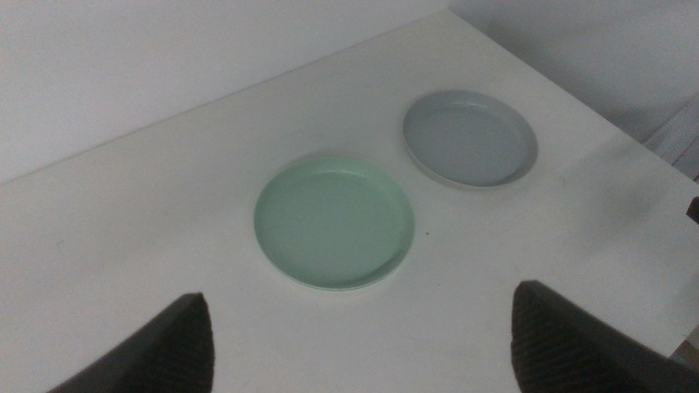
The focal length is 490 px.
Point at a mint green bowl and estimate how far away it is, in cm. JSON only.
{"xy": [334, 222], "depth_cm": 60.7}
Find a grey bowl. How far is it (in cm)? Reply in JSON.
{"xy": [470, 138], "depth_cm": 71.1}
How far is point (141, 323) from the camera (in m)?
0.503
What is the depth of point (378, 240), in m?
0.591
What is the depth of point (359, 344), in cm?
50.5
